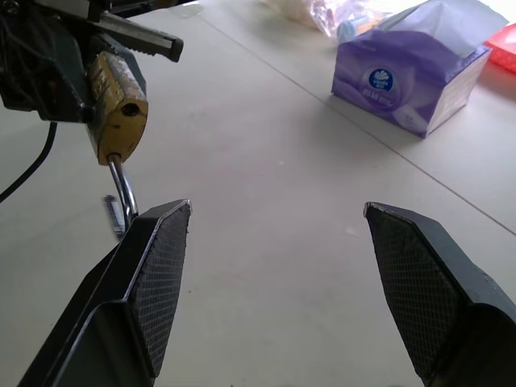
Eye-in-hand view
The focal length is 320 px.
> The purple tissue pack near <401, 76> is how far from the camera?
29.5 centimeters.
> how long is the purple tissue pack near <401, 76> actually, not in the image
14.0 centimeters.
